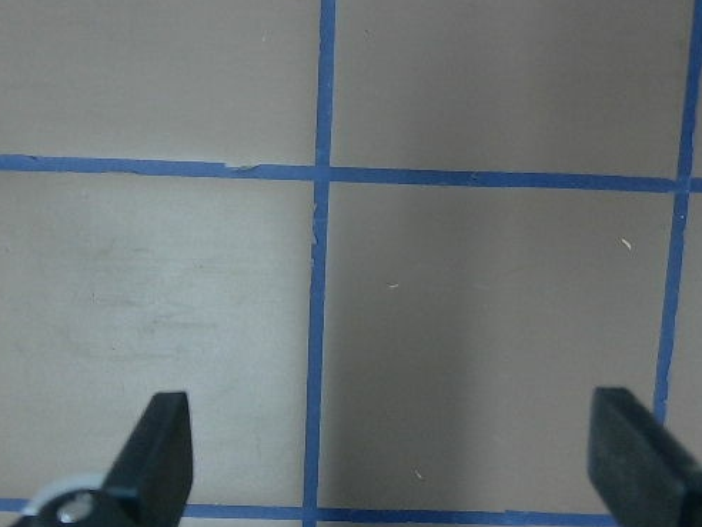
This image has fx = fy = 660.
What's the range from the camera to the spot at <316, 134>? Roughly is fine.
0.44 meters

Straight-line distance, the spot at <154, 437> to the spot at <430, 432>? Roughly is fine.
0.36 meters

What is the distance between the camera and the spot at <625, 450>? Roughly is fine.
0.12 meters

Between the spot at <316, 134> and the spot at <221, 196>, how far is it? Roughly is fine.
0.08 meters

Can you tell how far the spot at <221, 196> is from the camera? Roughly is fine.
0.44 meters

How far back is the spot at <430, 432> relative to the spot at <154, 437>, as seen by the camera? Roughly is fine.
0.34 meters

